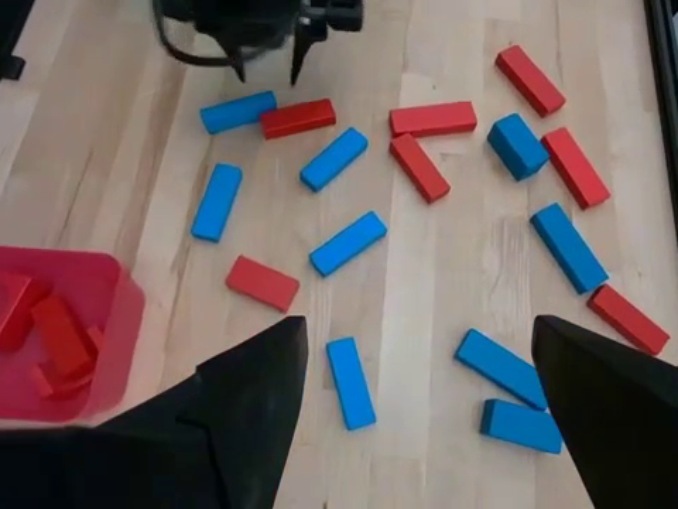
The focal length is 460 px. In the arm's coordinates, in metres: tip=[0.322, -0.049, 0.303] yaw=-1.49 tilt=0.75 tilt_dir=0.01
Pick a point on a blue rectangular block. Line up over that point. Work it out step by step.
Blue rectangular block: pixel (348, 375)
Spot straight below the gripper: (371, 412)
Offset right in the image ≈ -0.021 m
Offset up in the image ≈ 0.030 m
Image right, in the arm's axes = (cos(yaw), sin(yaw)) = (cos(-1.49), sin(-1.49)) = (0.081, -0.997)
Image up, in the arm's axes = (-sin(yaw), cos(yaw)) = (0.997, 0.081)
Move = offset right × image right + offset up × image up = -0.021 × (0.081, -0.997) + 0.030 × (0.997, 0.081) = (0.028, 0.023) m
New position = tip + move = (0.322, -0.049) + (0.028, 0.023) = (0.350, -0.026) m
Length of the move = √(0.028² + 0.023²) = 0.036 m
Lined up before moving (within 0.02 m)? 0.036 ≥ 0.02, so no
